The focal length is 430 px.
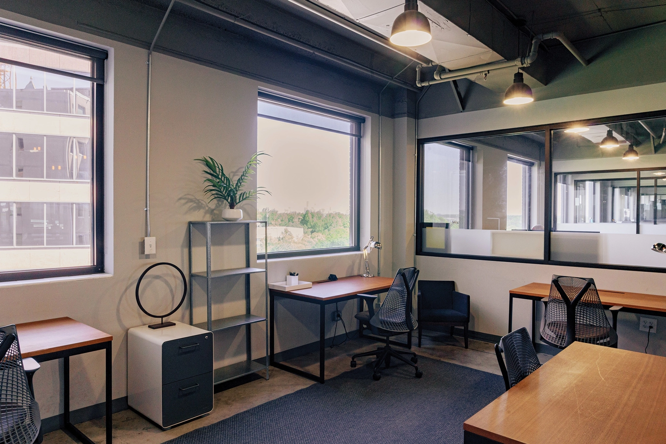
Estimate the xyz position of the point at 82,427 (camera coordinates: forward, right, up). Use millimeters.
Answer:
(2832, -1664, -1365)

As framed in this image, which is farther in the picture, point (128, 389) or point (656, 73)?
point (656, 73)

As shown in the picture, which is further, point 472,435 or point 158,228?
point 158,228

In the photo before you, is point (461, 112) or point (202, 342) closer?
point (202, 342)

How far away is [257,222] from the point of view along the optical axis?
12.5ft

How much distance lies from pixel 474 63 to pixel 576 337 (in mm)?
2467

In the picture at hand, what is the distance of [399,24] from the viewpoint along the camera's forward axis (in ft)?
7.91

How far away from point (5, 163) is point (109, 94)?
0.81 m

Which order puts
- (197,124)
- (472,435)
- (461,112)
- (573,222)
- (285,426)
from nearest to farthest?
1. (472,435)
2. (285,426)
3. (197,124)
4. (573,222)
5. (461,112)

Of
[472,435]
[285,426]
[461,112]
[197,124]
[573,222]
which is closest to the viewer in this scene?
[472,435]

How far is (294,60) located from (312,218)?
5.44 ft

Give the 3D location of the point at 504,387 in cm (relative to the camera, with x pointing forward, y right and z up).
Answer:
(367, 147, -142)

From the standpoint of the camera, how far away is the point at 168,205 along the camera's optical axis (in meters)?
3.37

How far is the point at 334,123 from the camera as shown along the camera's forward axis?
5.02 metres

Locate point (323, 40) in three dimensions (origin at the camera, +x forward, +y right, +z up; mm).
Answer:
(4105, -89, 1747)

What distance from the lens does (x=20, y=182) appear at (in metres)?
2.83

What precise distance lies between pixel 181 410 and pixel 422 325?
312 centimetres

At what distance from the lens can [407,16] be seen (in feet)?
7.84

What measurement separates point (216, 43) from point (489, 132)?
125 inches

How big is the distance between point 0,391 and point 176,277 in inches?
69.4

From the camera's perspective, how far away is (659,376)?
1919mm

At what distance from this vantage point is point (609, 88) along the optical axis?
4.14 meters

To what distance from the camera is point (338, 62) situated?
13.9 feet
